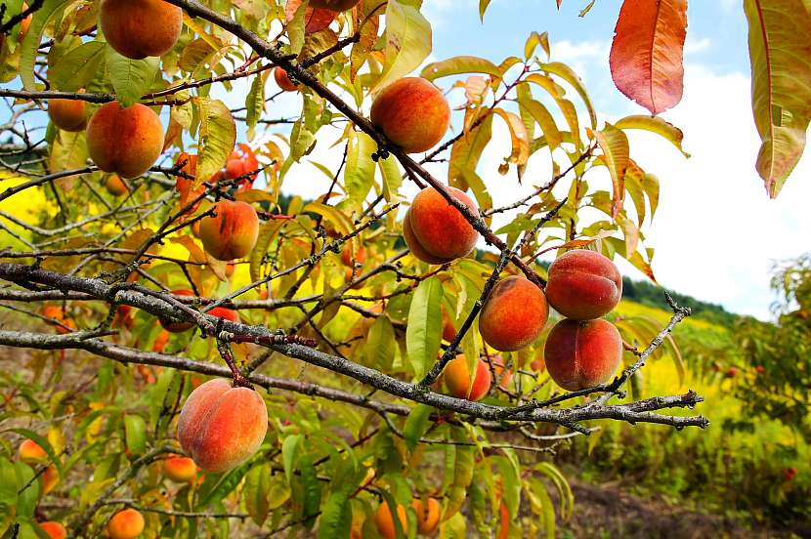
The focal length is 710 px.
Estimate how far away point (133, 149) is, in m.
0.643
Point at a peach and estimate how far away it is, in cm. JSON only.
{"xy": [222, 425], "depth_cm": 52.3}
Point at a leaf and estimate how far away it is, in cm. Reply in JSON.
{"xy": [424, 325], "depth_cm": 61.8}
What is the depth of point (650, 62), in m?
0.359
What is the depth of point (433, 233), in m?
0.563
